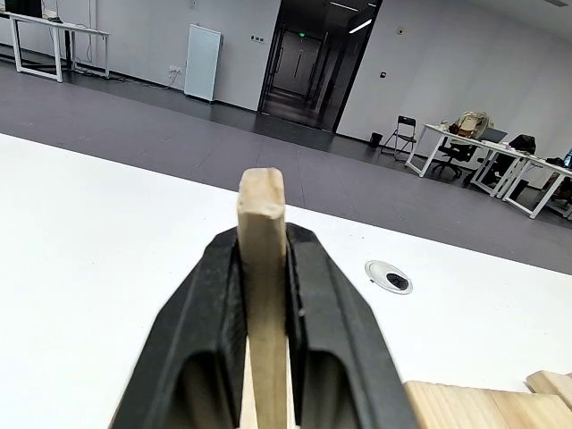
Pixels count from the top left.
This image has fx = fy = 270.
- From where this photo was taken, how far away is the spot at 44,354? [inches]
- 6.8 in
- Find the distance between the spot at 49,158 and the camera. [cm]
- 37.6 cm
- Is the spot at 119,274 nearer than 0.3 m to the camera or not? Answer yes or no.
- yes
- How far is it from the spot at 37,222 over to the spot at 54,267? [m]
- 0.075 m
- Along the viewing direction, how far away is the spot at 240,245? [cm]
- 7.2 cm
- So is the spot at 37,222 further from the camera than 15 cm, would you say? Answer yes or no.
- yes
